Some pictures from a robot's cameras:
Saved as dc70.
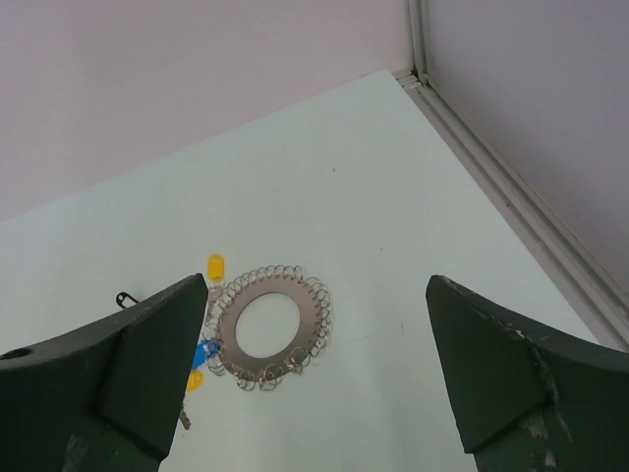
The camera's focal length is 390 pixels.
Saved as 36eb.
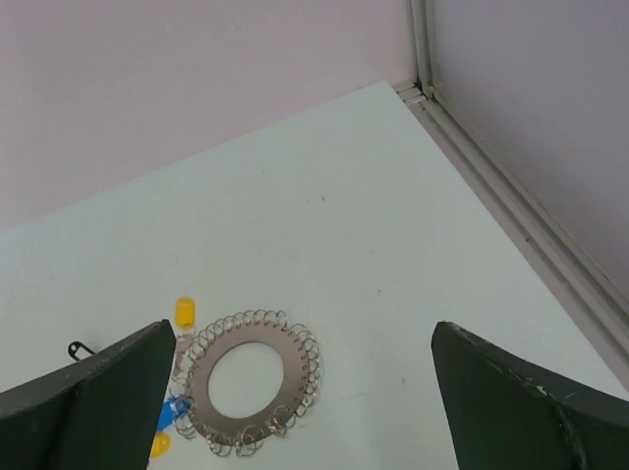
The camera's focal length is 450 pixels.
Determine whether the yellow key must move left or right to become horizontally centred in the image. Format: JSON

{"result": "right"}

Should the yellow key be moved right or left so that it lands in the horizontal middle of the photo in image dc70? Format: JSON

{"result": "right"}

